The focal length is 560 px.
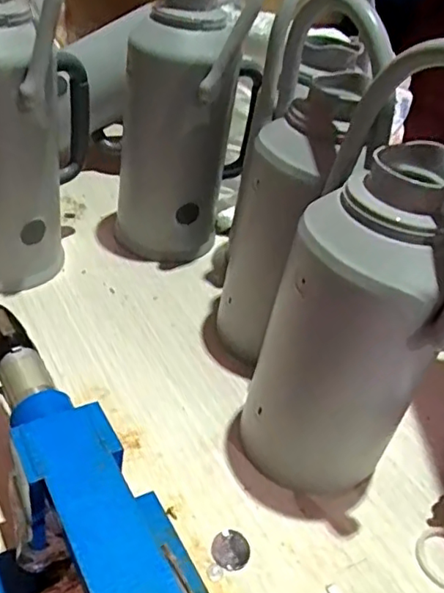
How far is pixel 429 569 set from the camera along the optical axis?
1.856 ft

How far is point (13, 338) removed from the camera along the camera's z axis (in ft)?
1.653

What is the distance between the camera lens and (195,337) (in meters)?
0.770

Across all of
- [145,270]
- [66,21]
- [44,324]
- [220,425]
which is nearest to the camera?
[220,425]

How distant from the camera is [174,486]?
23.31 inches

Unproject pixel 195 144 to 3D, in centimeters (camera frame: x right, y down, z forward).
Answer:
(-3.5, -20.4, 75.7)

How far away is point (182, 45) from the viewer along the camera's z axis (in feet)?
2.340

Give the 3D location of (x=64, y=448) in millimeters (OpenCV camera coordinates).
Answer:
(-115, 110, 405)

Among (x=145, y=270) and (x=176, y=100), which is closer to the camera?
(x=176, y=100)

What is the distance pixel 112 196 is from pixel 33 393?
582 mm

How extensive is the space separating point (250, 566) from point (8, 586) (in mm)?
218

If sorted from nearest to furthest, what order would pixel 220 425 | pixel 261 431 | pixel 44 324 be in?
pixel 261 431
pixel 220 425
pixel 44 324

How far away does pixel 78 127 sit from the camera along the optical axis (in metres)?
0.810

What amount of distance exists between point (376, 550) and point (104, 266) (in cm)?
52.9

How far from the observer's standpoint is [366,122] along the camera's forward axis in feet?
1.665

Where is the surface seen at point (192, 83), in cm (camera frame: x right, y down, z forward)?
(-3.8, -26.8, 70.5)

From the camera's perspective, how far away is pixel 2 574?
1.597 ft

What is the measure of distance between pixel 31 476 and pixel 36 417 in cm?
5.7

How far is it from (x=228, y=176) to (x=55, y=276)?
1.041 ft

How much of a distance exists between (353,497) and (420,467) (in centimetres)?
9.9

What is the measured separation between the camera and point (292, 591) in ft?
1.722

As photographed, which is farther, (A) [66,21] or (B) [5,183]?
(A) [66,21]

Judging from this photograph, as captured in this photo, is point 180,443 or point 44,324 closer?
point 180,443
